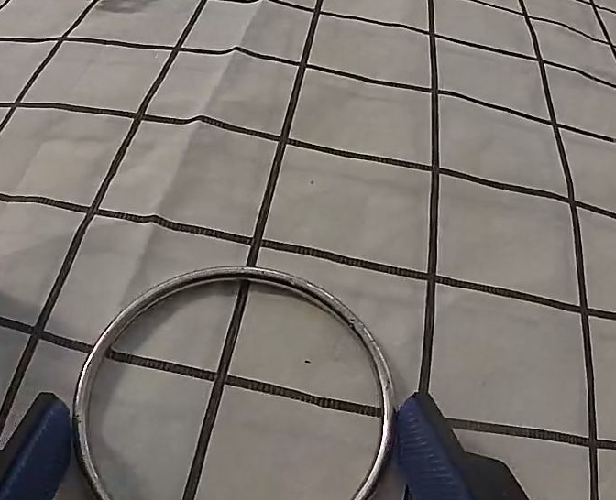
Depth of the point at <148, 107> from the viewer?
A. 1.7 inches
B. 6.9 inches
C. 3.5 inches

B.

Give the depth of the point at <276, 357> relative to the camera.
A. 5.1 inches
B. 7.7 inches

A.

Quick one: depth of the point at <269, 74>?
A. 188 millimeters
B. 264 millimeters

A.

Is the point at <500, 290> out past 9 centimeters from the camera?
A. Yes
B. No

A.

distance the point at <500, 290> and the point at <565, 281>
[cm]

2.3 centimeters.

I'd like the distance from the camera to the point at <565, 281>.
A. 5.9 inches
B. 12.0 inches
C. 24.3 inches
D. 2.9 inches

A.

